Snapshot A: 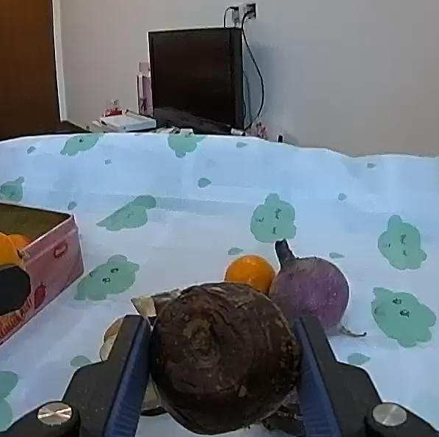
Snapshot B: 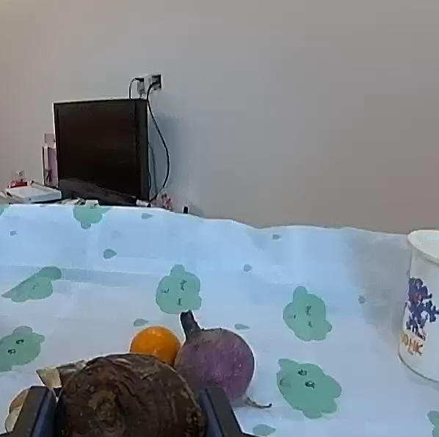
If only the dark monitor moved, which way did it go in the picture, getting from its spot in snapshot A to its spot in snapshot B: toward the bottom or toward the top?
Toward the bottom.
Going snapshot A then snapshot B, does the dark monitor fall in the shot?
Yes.
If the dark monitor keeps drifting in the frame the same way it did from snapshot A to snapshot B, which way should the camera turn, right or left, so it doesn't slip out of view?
Left.
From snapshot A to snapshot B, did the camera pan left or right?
Right.
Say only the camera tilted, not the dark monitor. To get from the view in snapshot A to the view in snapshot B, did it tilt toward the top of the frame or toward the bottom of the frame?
Toward the top of the frame.
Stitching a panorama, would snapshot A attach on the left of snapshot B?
Yes.
